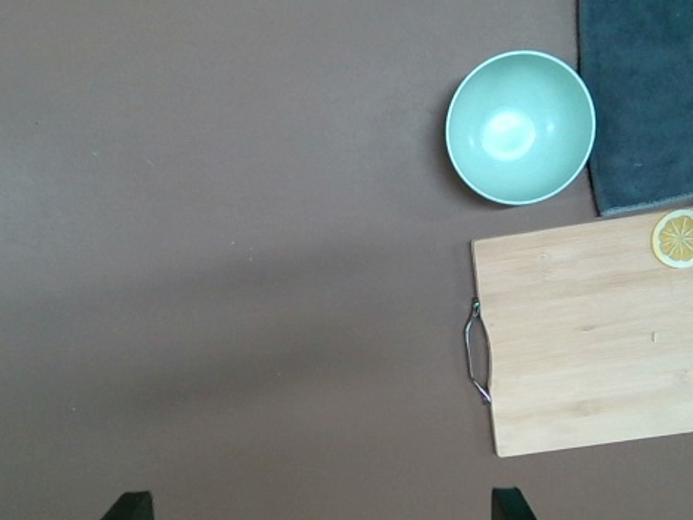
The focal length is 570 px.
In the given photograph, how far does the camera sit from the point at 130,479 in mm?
632

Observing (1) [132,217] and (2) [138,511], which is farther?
(1) [132,217]

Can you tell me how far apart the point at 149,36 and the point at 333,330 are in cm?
34.0

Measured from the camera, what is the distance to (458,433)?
606 millimetres

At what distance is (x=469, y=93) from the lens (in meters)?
0.531

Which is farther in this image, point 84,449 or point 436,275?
point 84,449

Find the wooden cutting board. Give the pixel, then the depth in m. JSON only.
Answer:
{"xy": [597, 340], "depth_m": 0.576}

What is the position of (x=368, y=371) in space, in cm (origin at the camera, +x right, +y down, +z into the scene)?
(2.4, 11.9, 60.2)

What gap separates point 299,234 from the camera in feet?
1.922

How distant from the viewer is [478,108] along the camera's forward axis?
543 mm

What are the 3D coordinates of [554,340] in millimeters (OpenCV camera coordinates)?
(215, 83, 579)

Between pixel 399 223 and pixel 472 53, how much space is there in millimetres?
176

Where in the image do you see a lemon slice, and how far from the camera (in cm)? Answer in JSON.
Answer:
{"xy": [681, 238], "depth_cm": 55.5}

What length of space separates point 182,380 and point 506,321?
13.69 inches

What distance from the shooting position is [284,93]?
1.862 ft

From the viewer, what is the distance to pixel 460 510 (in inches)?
24.33

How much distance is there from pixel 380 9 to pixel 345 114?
10.2 centimetres

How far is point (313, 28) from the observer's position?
0.557 metres

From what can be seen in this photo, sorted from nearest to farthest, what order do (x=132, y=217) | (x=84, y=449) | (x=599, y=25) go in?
(x=599, y=25) → (x=132, y=217) → (x=84, y=449)
